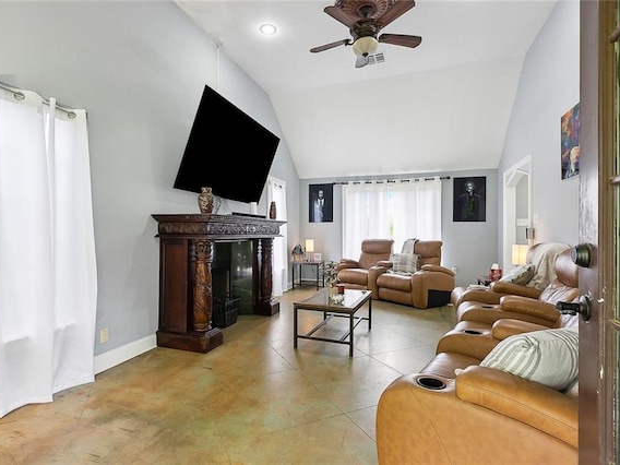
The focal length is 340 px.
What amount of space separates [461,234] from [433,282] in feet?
6.15

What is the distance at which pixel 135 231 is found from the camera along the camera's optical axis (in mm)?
2999

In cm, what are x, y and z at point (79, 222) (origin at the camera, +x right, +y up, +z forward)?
(-168, 7, 239)

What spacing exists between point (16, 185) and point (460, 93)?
5441 mm

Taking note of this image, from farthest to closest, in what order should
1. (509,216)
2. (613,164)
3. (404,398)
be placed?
(509,216) → (404,398) → (613,164)

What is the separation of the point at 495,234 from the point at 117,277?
613 cm

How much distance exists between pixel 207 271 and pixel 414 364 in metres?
2.01

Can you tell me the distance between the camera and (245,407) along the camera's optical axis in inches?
82.9

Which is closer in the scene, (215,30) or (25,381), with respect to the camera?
(25,381)

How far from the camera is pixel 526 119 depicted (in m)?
4.52

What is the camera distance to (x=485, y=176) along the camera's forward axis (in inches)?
251

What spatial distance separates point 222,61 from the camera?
427cm

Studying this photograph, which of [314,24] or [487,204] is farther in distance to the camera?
[487,204]

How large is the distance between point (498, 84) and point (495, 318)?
3806 mm

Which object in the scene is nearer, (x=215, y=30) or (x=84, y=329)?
(x=84, y=329)

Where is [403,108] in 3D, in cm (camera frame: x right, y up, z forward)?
(151, 201, 553)

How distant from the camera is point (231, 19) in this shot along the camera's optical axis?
3.59 m

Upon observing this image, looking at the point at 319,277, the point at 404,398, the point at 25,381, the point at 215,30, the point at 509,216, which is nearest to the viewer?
the point at 404,398

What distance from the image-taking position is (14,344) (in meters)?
2.00

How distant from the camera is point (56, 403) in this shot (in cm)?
212

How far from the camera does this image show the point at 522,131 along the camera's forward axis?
15.5 feet

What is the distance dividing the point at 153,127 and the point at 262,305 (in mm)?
2522

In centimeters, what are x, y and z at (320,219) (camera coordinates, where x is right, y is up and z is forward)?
(22, 27, 733)
